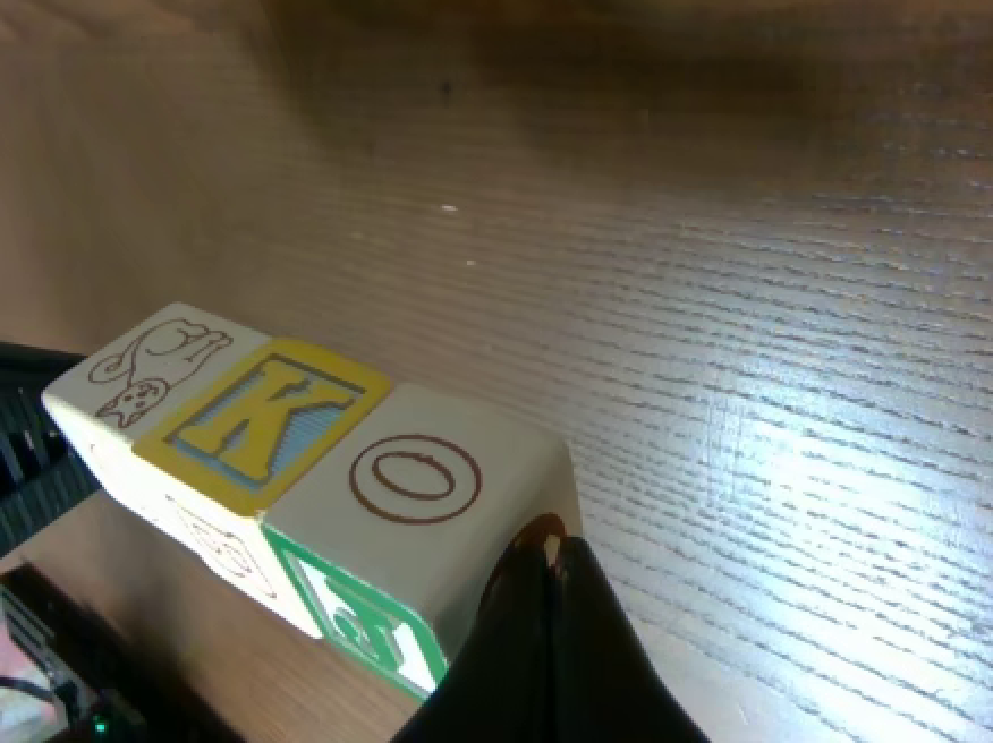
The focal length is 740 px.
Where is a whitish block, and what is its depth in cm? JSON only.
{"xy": [395, 524], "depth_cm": 9.2}
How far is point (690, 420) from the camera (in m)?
0.192
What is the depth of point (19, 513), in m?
0.140
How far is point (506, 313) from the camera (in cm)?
21.9
